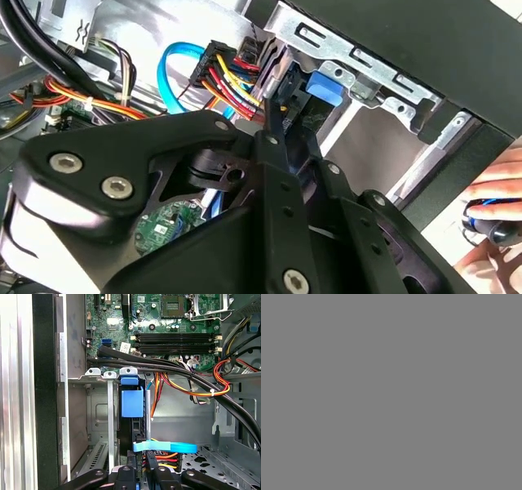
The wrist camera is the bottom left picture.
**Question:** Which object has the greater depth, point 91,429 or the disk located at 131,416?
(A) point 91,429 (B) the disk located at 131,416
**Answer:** (A) point 91,429

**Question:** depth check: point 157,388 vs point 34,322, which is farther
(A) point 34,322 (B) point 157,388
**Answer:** (B) point 157,388

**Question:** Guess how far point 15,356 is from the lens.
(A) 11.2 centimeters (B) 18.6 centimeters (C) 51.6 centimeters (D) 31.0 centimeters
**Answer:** (D) 31.0 centimeters

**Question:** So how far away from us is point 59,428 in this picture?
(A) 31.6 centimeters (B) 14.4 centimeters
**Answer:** (B) 14.4 centimeters

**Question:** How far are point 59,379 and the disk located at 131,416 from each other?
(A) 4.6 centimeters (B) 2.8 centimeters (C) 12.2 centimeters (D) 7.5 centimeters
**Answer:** (D) 7.5 centimeters

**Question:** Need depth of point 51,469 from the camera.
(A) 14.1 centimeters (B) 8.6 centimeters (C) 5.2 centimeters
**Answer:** (A) 14.1 centimeters

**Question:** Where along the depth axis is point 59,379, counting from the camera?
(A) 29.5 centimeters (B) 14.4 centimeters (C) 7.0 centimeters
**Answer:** (B) 14.4 centimeters

